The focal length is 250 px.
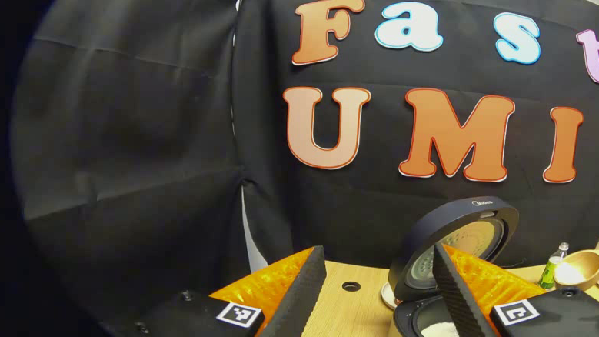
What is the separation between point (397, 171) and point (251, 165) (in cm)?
62.3

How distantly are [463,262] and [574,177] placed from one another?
36.70 inches

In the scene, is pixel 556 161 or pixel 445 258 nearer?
pixel 445 258

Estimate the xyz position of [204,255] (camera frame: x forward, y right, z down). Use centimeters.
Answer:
(86.2, -39.6, 38.3)

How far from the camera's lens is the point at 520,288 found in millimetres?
64

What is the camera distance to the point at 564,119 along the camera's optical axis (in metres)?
0.448

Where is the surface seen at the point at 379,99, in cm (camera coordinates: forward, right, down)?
(74.7, 25.7, -25.9)

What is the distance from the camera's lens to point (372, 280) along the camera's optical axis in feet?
2.397

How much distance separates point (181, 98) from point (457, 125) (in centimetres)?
94.0

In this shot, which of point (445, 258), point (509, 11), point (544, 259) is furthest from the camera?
point (544, 259)

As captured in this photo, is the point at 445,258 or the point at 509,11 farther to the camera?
the point at 509,11

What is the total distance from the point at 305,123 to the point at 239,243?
689 mm

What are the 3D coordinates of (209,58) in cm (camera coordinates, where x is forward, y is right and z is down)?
(87.2, -40.3, -47.7)

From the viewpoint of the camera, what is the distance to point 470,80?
59.9 centimetres

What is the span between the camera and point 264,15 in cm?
93.5

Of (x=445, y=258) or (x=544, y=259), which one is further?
(x=544, y=259)

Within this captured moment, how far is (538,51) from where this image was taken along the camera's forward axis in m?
0.446

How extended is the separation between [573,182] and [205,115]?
4.716 feet

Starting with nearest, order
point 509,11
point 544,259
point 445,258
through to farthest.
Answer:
point 445,258, point 509,11, point 544,259

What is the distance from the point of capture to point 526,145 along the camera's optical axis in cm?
54.4

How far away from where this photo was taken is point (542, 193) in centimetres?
53.5

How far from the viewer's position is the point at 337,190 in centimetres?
89.2

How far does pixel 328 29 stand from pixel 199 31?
521 mm
